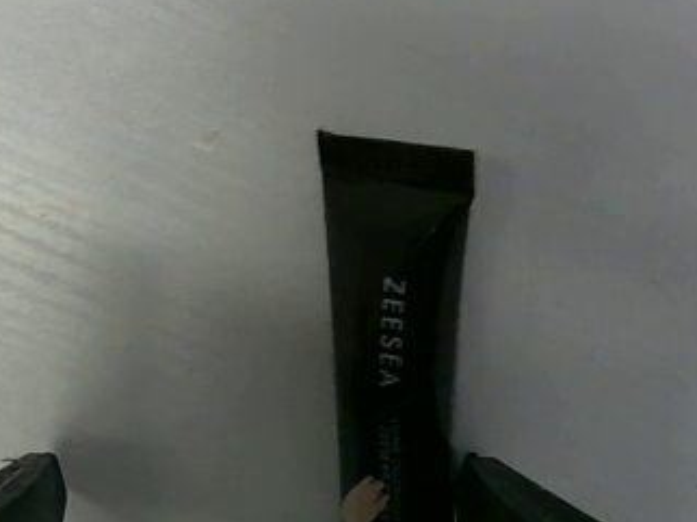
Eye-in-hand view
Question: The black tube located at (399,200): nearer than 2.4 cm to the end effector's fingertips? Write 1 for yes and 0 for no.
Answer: 0

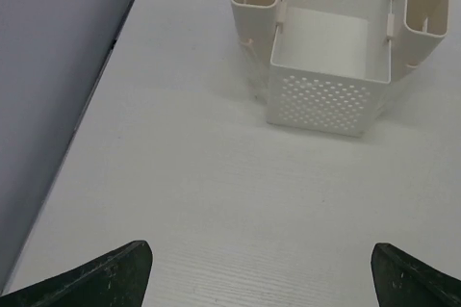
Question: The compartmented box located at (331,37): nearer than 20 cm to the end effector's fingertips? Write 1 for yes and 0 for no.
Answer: 0

